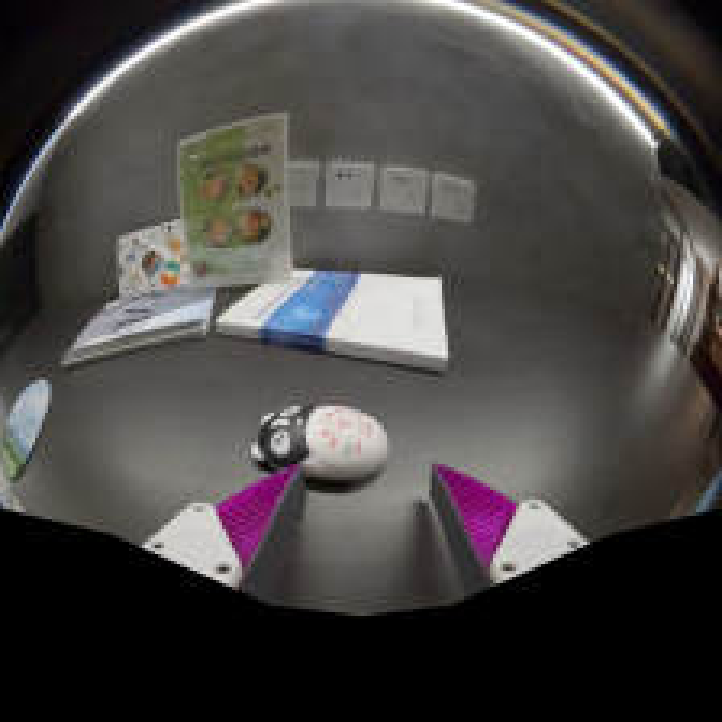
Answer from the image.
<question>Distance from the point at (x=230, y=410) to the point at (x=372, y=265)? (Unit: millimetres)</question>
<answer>410 millimetres.</answer>
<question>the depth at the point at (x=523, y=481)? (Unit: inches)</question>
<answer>7.6 inches.</answer>
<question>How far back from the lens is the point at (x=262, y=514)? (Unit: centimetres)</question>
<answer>10.3 centimetres.</answer>
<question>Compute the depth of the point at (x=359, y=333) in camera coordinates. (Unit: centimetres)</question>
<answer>33.3 centimetres.</answer>
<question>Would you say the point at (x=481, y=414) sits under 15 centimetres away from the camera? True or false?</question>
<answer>False.</answer>
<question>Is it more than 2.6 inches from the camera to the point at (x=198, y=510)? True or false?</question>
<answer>True.</answer>
